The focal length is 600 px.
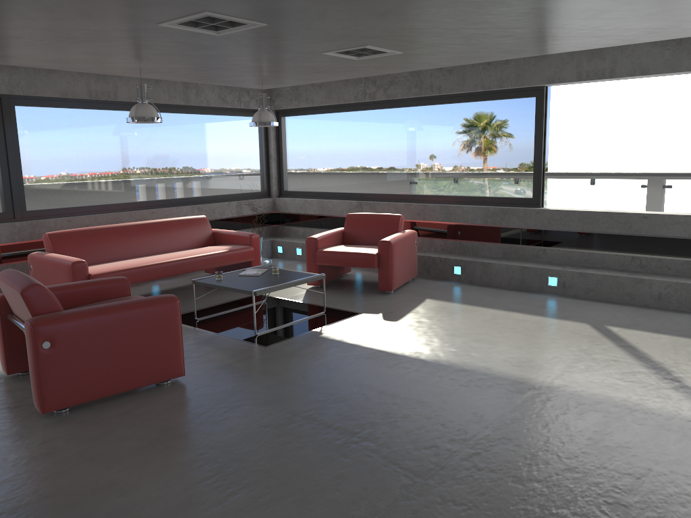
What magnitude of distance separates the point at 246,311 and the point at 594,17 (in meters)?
4.35

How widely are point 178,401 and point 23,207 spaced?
14.7ft

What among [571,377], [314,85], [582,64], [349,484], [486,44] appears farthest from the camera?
[314,85]

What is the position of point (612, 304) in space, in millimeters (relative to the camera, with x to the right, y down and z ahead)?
(2928, 500, 6566)

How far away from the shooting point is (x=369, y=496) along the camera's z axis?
9.77 ft

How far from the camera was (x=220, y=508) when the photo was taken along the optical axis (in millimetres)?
2902

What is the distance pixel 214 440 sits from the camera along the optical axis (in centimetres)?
360

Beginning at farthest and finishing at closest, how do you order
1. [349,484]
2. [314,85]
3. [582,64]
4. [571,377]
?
[314,85]
[582,64]
[571,377]
[349,484]

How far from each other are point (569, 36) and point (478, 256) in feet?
11.3

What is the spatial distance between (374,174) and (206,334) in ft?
14.3

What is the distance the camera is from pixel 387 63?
6.42 metres

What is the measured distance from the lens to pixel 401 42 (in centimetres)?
526

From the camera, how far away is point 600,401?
4.04 meters

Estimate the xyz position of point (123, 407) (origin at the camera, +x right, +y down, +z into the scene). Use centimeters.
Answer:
(-152, 102, 411)

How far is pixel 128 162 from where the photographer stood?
27.5 feet

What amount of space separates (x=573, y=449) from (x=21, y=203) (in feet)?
22.2

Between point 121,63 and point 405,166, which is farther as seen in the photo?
point 405,166

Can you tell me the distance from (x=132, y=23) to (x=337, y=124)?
5429 mm

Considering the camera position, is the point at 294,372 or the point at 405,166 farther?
the point at 405,166

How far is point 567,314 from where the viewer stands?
620 centimetres

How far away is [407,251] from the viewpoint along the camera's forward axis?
7.62 metres

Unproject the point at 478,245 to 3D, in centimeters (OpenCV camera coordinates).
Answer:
(179, -19, 806)

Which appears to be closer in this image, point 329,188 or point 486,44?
point 486,44
